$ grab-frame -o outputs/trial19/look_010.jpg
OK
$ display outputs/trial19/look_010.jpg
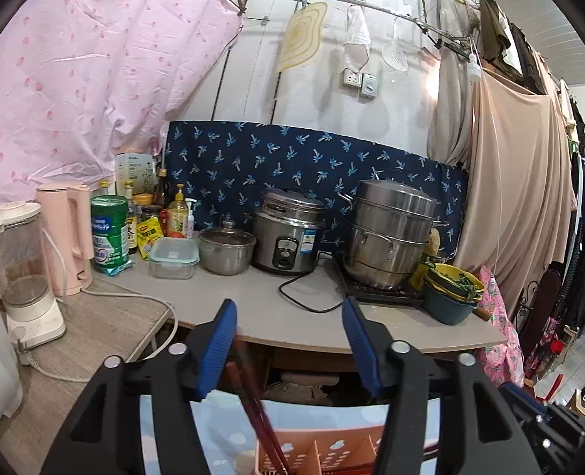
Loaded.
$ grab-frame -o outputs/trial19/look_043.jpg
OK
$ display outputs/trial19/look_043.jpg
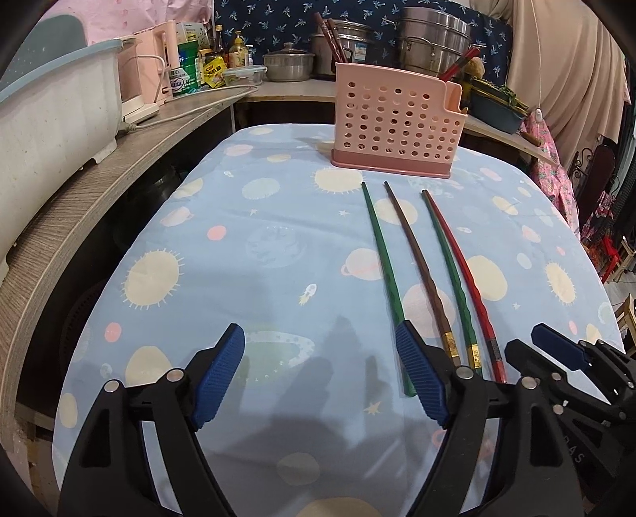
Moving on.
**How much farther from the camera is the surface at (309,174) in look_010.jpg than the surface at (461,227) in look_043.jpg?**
0.714m.

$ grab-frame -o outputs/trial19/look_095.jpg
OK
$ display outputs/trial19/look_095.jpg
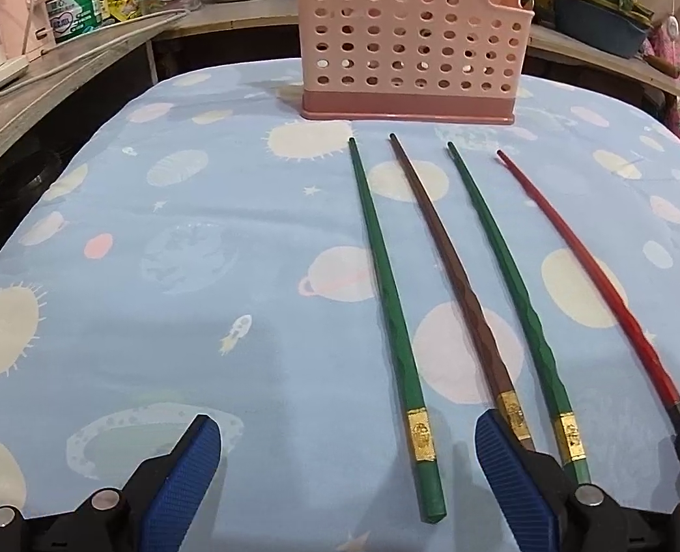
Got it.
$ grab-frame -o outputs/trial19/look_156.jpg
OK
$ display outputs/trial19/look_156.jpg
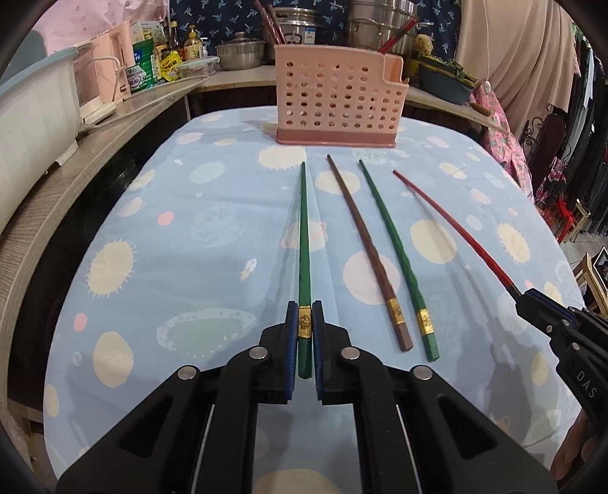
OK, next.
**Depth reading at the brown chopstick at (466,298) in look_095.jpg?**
0.171m.

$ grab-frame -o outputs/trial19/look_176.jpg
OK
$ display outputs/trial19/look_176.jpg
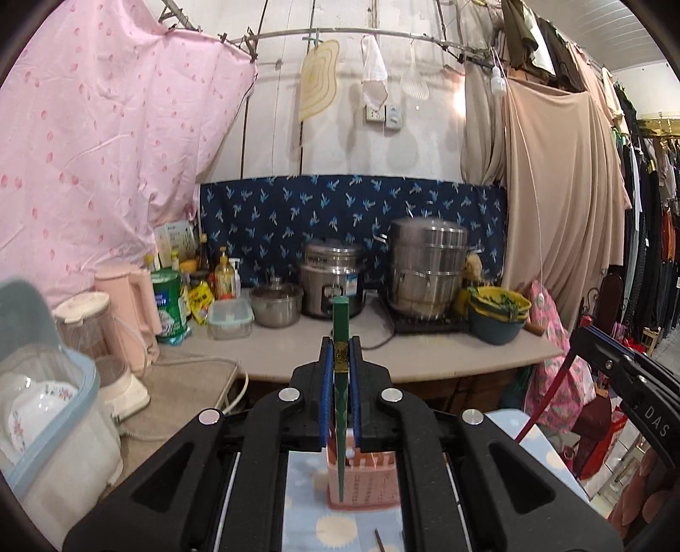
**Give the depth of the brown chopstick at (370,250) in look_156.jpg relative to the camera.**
0.190m.

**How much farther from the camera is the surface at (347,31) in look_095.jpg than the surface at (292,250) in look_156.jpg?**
0.071m.

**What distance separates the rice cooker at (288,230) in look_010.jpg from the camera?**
0.732m.

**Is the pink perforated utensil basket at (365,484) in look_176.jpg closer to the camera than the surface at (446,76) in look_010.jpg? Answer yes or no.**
Yes.

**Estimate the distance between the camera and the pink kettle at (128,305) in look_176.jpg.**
0.443m.

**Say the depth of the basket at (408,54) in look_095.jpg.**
0.269m.

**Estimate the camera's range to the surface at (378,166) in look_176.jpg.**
1.152m.

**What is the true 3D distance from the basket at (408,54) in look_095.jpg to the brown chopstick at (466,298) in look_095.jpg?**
0.204m.

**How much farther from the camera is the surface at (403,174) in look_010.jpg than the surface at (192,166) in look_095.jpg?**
0.700m.

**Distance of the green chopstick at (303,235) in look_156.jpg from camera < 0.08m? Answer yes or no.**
No.

